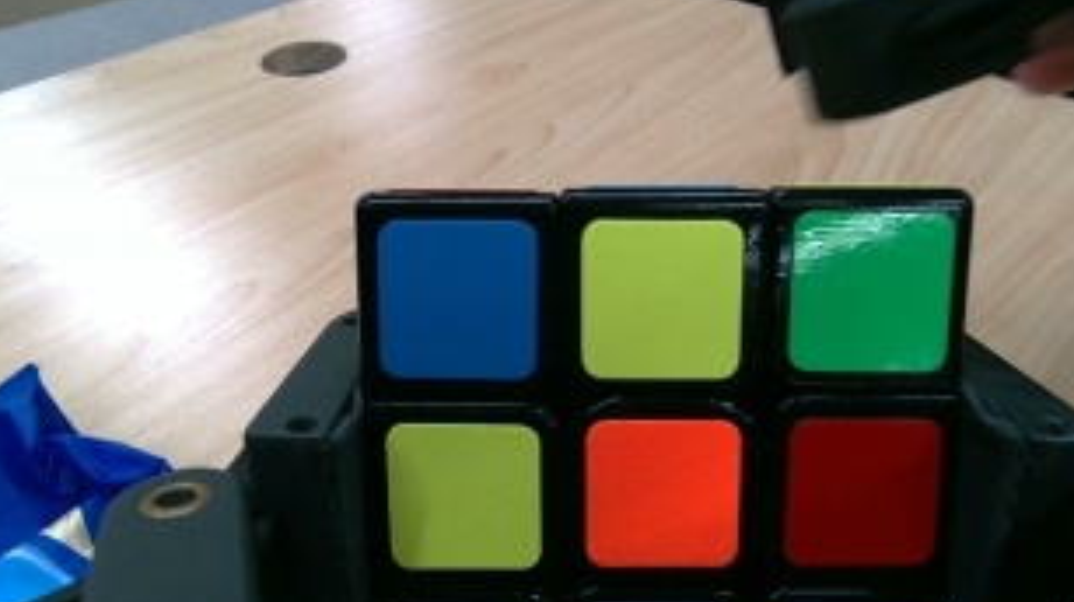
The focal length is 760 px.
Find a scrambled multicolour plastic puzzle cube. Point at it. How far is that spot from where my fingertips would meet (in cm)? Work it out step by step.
Where the fingertips would meet: at (623, 356), depth ≈ 11.2 cm
Scrambled multicolour plastic puzzle cube: at (662, 355), depth ≈ 7.2 cm
Ahead = object depth − fingertip depth = 7.2 − 11.2 = -4.0 cm
Right of the fingertips ≈ 0.0 cm
Down from the fingertips ≈ -0.1 cm
Distance = √(ahead² + right² + down²) = √((-4.0)² + 0.0² + (-0.1)²) = 4.0 cm
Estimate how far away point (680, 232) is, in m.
0.071
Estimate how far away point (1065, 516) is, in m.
0.063
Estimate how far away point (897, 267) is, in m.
0.071
